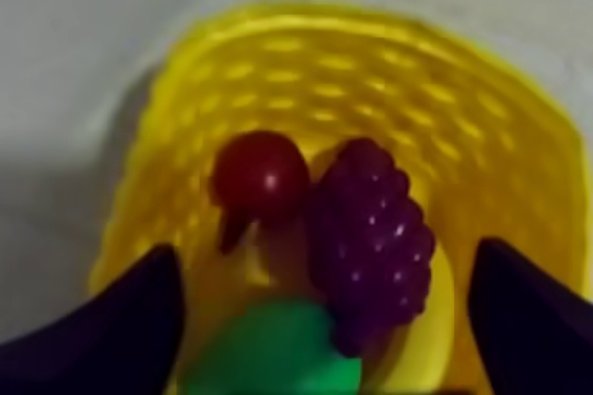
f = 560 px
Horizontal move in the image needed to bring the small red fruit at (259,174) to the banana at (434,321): right.
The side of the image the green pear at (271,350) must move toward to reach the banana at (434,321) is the right.
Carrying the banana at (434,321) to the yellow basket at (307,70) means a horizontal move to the left in the frame.
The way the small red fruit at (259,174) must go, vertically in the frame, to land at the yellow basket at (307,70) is up.
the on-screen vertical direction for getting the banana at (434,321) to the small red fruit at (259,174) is up
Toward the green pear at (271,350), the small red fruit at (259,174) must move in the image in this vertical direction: down.
